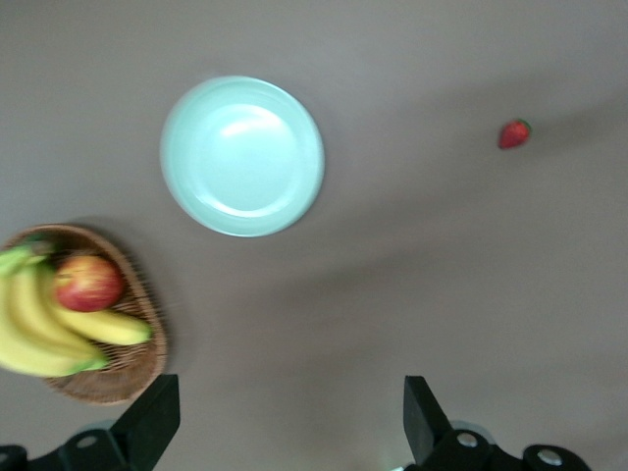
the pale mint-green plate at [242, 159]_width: 0.203 m
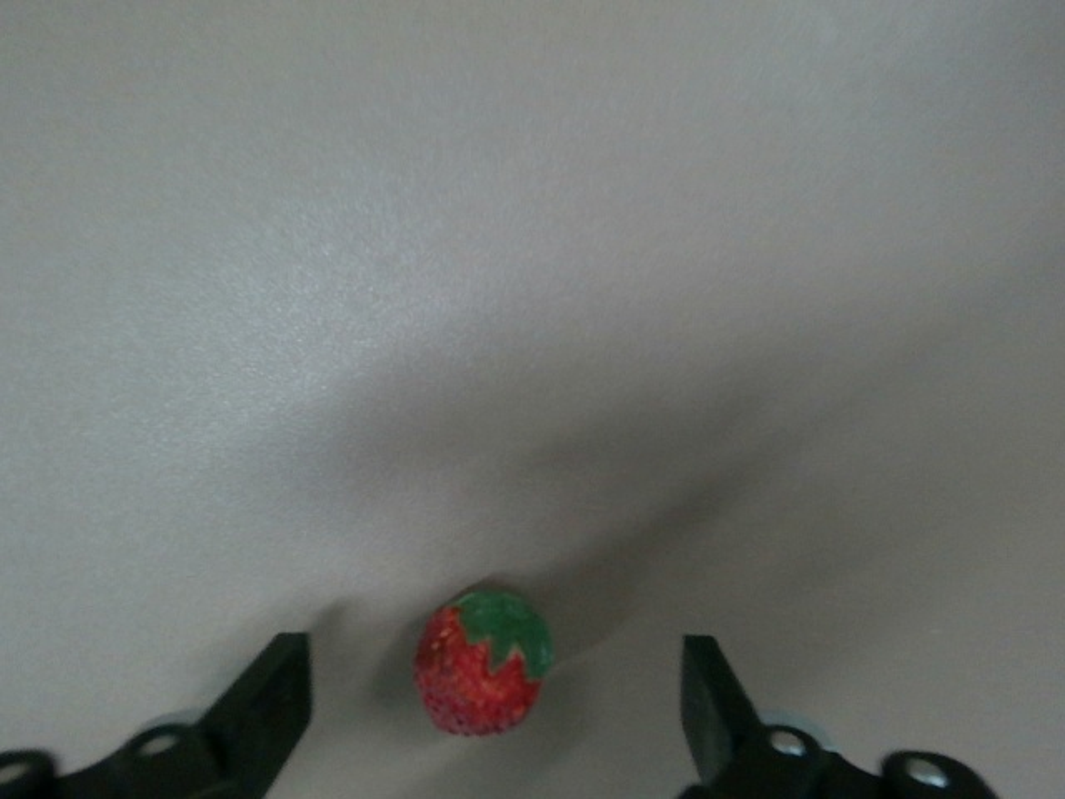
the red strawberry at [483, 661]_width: 0.031 m
